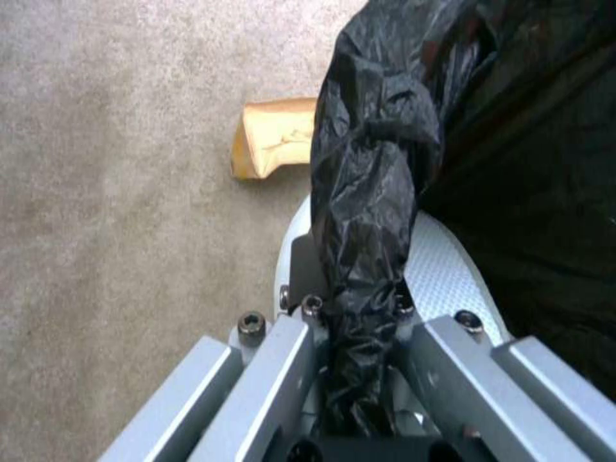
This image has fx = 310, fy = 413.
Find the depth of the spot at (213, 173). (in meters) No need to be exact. 0.51 metres.
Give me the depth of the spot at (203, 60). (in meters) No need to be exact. 0.55 metres.
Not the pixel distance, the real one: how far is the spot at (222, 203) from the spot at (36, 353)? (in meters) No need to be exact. 0.28 metres.
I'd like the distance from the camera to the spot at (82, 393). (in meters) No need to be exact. 0.39 metres.
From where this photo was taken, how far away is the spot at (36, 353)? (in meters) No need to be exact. 0.39 metres.
